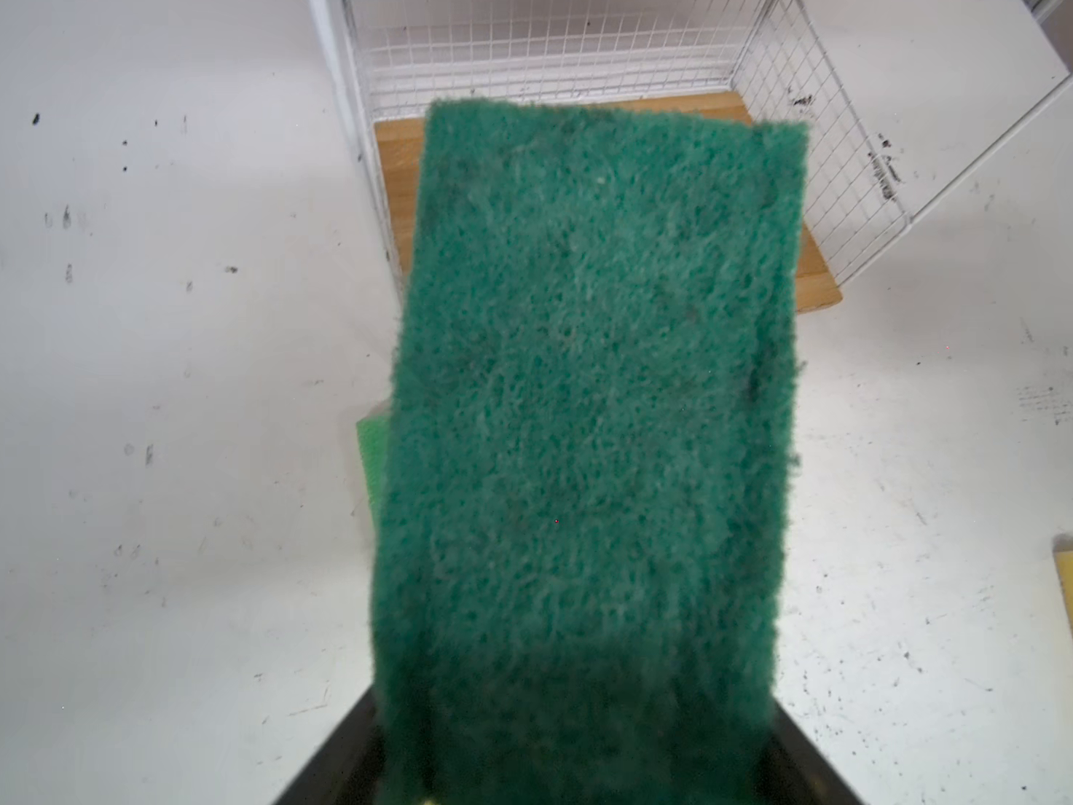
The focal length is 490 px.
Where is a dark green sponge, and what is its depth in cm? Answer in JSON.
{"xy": [581, 556], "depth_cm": 7.5}
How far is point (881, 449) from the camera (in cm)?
33.0
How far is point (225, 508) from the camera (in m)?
0.25
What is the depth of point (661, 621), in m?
0.07
